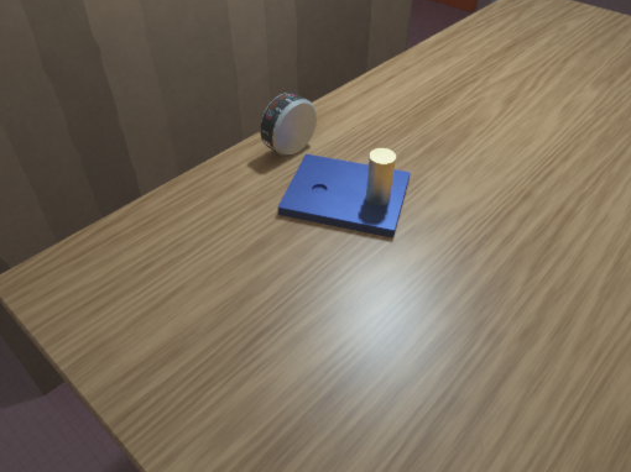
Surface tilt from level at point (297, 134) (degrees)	90
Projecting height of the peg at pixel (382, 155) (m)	0.066
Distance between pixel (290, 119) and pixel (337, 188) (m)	0.118
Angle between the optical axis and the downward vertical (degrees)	46
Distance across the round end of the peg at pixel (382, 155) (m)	0.031
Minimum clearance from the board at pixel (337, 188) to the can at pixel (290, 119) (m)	0.020
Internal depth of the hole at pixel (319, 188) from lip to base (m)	0.005
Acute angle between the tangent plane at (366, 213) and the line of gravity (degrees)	90
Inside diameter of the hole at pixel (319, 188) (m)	0.020
